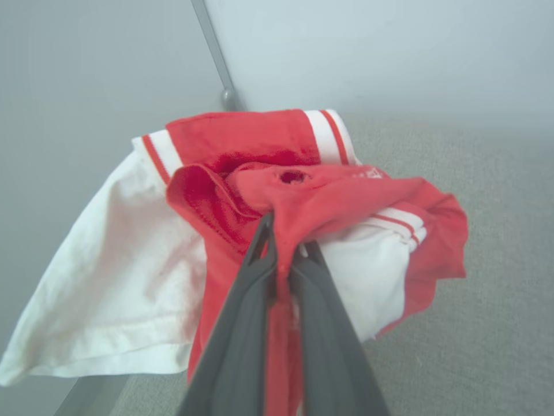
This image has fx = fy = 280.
What depth would a depth sensor at the camera report for the point at (472, 29)? 0.357 m
Compared with the point at (428, 18), is the point at (377, 104) closer to the camera? No
Which of the point at (344, 89) or the point at (44, 245) is the shorter distance from the camera? The point at (44, 245)
Work out how far the point at (220, 97) is from the camera's viewpoint. 0.621 m
What is the depth value of the point at (103, 78)? 0.400 m
